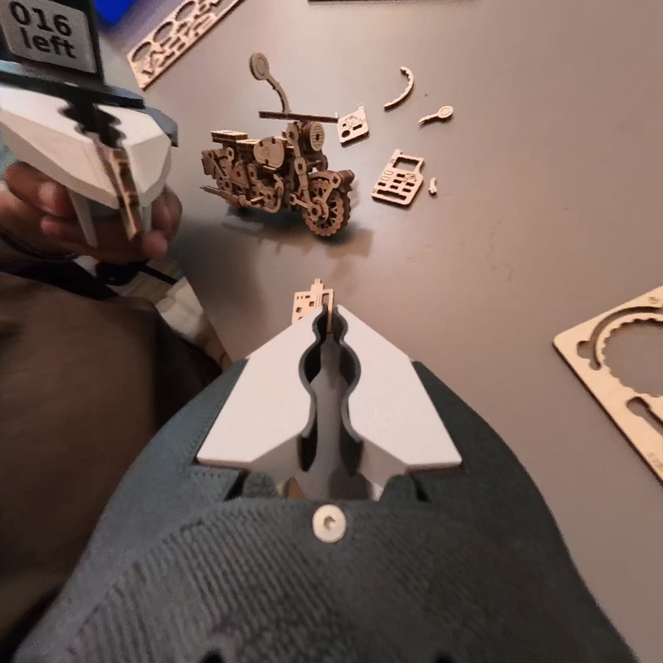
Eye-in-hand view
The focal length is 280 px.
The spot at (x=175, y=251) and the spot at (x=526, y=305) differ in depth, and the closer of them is the spot at (x=526, y=305).
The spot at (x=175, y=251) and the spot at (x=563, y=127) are 28.2 cm apart.
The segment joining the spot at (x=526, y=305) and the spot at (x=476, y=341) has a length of 3.1 cm.
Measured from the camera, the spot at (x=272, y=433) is 7.0 cm away.
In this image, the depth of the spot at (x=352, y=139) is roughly 20.4 cm.
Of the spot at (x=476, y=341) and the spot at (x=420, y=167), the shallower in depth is the spot at (x=476, y=341).
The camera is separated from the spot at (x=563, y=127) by 15.8 cm.
